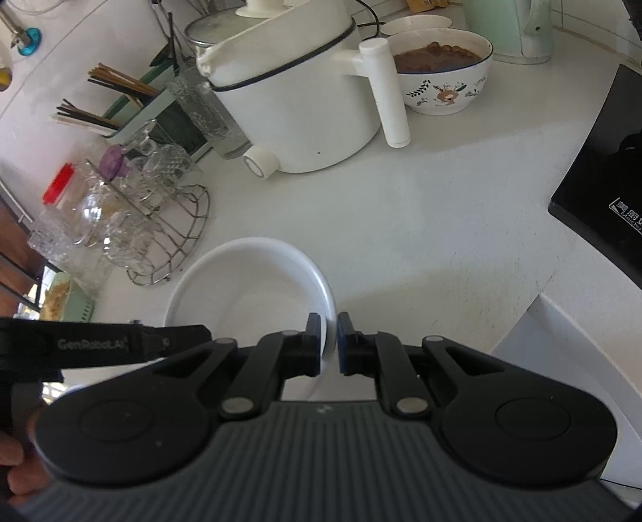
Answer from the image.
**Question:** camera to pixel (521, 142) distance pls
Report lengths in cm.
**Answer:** 24.9

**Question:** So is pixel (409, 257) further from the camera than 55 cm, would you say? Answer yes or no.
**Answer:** No

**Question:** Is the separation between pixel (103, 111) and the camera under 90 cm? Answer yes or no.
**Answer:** Yes

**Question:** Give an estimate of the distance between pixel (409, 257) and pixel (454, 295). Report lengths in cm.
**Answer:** 4.9

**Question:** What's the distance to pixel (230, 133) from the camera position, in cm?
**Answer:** 37.8

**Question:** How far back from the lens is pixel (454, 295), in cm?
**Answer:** 20.2

